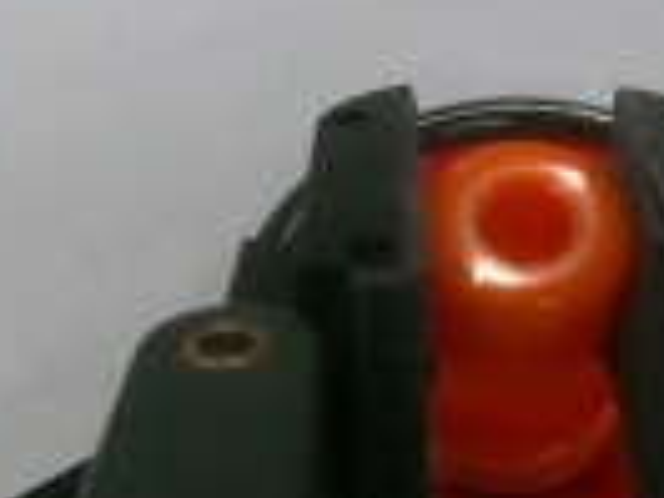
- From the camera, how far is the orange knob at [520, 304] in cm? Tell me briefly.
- 9.4cm from the camera.
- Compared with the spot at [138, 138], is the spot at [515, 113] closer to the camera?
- yes
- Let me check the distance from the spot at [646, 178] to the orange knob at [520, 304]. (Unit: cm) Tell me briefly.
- 1.5cm
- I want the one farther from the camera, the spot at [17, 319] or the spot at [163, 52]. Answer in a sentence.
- It would be the spot at [163, 52].
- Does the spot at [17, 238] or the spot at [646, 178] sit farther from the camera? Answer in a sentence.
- My answer is the spot at [17, 238].
